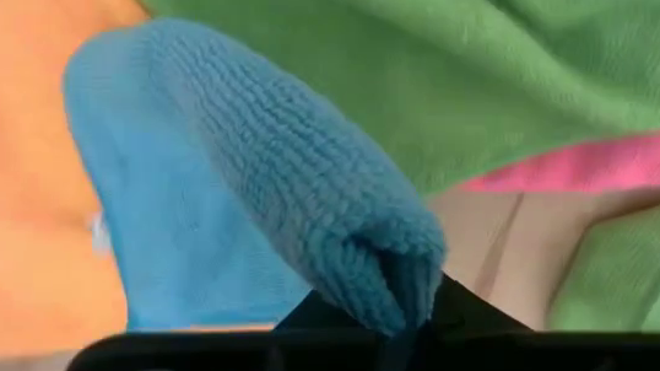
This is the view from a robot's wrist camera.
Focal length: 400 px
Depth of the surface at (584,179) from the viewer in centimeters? 17.0
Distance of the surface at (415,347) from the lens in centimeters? 6.9
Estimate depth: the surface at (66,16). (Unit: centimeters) 18.3
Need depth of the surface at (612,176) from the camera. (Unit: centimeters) 16.4
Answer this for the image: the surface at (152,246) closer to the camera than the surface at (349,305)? No
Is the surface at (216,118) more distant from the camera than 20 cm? No
